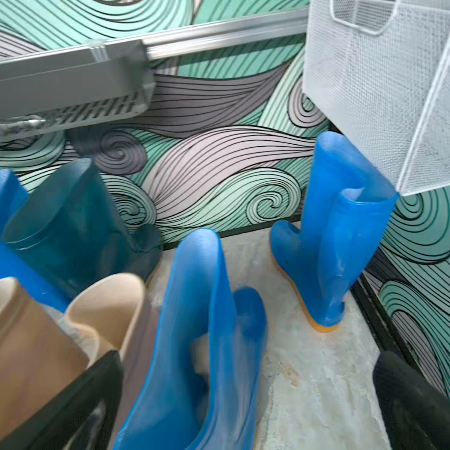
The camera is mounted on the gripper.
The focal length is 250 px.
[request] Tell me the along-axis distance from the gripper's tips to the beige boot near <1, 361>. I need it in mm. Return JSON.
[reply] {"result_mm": 71}
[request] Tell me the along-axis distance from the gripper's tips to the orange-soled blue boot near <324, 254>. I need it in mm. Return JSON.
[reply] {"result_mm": 215}
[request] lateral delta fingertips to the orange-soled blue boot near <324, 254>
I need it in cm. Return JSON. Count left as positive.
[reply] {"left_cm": -10.3}
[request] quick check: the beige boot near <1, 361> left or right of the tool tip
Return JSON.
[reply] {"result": "left"}
